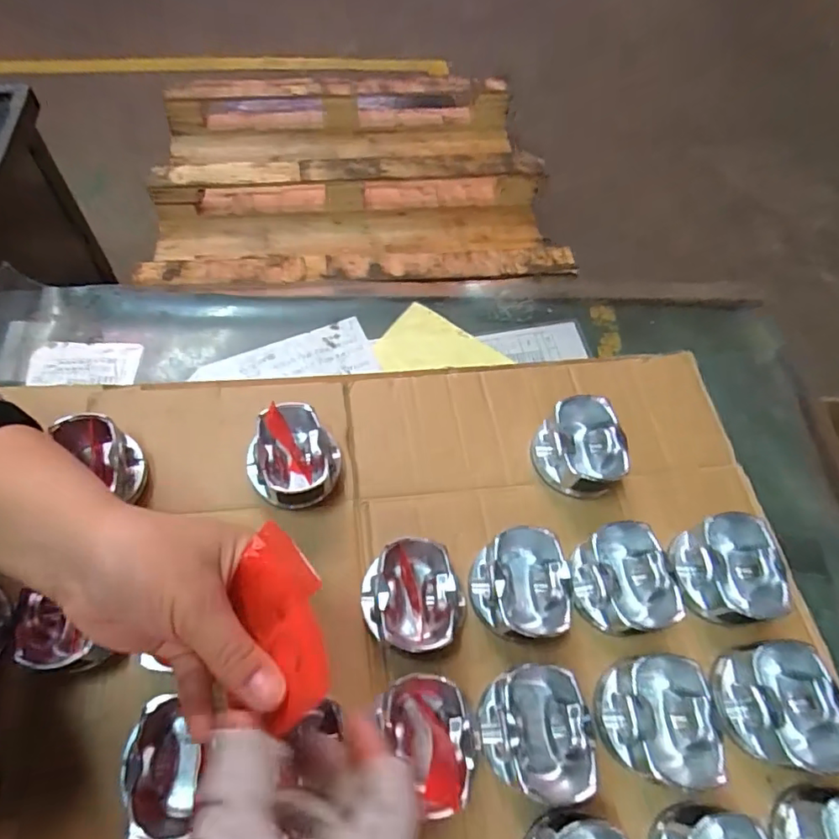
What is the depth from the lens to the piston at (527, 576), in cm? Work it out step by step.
Opposite edges: (522, 526), (522, 638)
Physical size across the view ~ 7.9 cm
Apparent size = 638 - 526 = 112 px
Focal length ~ 540 px
Distance from the camera = focal length * physical size / apparent size = 540 * 7.9 / 112 = 38.1 cm
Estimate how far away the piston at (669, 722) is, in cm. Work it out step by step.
Opposite edges: (666, 654), (666, 785)
Physical size across the view ~ 8.2 cm
Apparent size = 785 - 654 = 131 px
Distance from the camera = focal length * physical size / apparent size = 540 * 8.2 / 131 = 33.8 cm
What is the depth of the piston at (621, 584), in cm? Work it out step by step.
Opposite edges: (573, 593), (680, 593)
Physical size across the view ~ 7.6 cm
Apparent size = 680 - 573 = 107 px
Distance from the camera = focal length * physical size / apparent size = 540 * 7.6 / 107 = 38.4 cm
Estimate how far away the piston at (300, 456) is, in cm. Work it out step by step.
Opposite edges: (294, 402), (294, 510)
Physical size across the view ~ 8.2 cm
Apparent size = 510 - 402 = 108 px
Distance from the camera = focal length * physical size / apparent size = 540 * 8.2 / 108 = 41.0 cm
